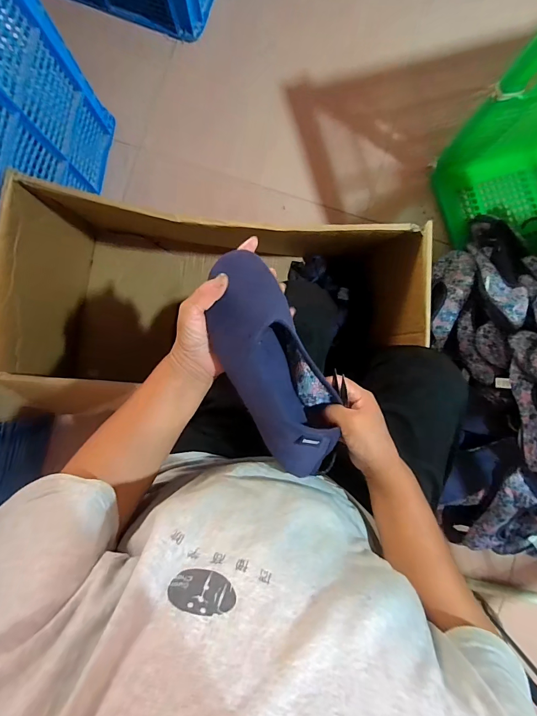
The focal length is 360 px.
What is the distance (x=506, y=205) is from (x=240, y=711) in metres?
1.162

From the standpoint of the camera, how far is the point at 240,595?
242 mm

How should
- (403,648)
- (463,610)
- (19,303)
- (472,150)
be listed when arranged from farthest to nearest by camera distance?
(472,150) → (19,303) → (463,610) → (403,648)

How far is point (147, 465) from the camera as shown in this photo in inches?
15.57

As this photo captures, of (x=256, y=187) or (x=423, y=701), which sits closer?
(x=423, y=701)

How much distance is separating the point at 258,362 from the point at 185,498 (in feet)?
0.478

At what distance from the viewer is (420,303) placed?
25.12 inches

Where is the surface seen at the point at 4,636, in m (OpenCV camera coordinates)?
(-0.138, 0.146, 0.192)

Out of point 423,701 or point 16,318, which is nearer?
point 423,701

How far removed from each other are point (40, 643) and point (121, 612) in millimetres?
41

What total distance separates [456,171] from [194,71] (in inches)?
28.57

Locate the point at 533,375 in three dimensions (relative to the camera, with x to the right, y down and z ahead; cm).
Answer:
(49.8, 3.2, 67.9)

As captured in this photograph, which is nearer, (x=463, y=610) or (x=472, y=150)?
(x=463, y=610)

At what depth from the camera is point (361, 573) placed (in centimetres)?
32.3

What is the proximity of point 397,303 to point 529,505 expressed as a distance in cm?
48.2

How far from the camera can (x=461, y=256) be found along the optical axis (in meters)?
0.811

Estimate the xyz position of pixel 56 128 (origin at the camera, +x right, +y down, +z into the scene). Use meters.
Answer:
(-0.424, -0.457, 0.732)

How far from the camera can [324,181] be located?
3.166 feet

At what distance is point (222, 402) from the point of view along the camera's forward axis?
20.38 inches

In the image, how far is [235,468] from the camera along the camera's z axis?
0.435m

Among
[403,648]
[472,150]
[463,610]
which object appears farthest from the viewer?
[472,150]

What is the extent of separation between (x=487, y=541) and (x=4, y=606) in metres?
0.920

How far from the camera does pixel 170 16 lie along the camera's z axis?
2.930 ft
